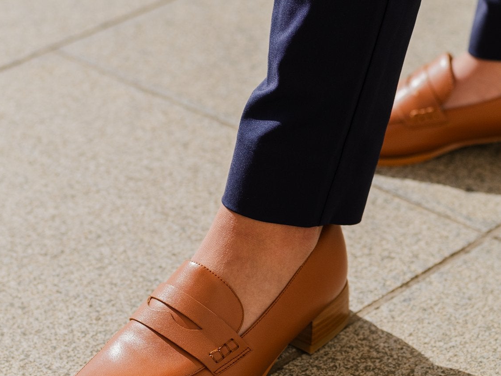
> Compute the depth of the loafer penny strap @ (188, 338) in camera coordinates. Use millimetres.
1025 mm.
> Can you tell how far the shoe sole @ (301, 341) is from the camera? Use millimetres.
1106 mm.
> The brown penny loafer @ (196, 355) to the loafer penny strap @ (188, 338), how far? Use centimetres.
1.2 cm.
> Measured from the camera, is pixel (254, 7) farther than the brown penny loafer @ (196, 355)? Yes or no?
Yes.
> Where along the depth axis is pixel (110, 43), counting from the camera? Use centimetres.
155.3 cm.
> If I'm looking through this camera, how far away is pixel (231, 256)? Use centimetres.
104.6 cm.
